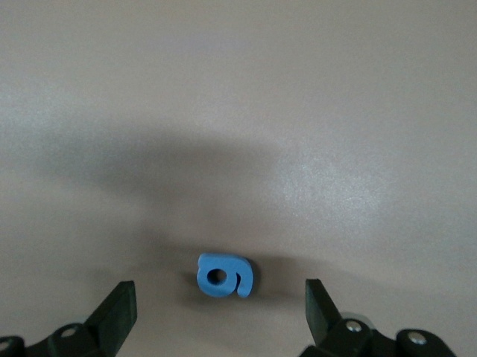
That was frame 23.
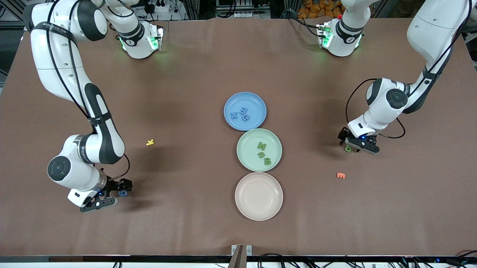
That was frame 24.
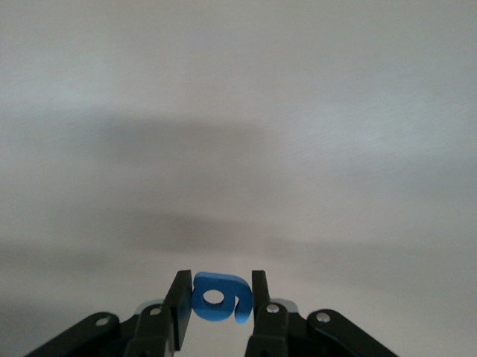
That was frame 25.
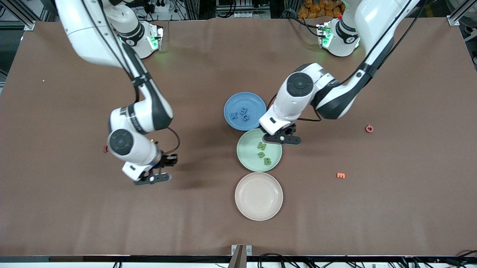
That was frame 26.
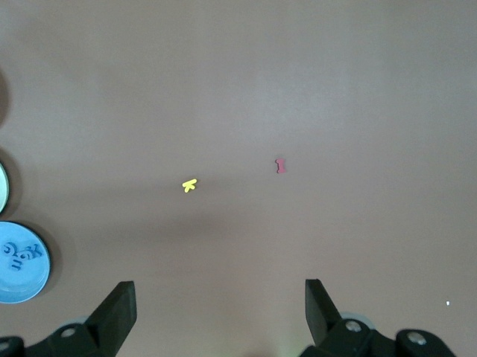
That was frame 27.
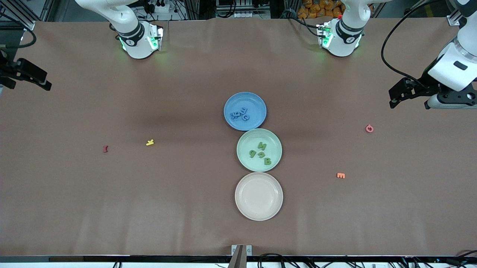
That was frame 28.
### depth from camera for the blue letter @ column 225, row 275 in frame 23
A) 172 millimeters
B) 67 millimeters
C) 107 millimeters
A

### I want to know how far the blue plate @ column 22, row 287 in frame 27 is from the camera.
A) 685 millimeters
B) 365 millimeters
A

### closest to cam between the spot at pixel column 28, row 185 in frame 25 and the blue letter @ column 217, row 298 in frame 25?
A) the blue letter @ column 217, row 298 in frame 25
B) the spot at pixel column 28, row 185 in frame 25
A

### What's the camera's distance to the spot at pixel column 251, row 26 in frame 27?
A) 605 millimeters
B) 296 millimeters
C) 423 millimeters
A

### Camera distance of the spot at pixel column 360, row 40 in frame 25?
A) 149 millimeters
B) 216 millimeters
B

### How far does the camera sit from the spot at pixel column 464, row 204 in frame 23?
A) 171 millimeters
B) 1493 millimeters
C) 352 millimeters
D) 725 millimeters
A

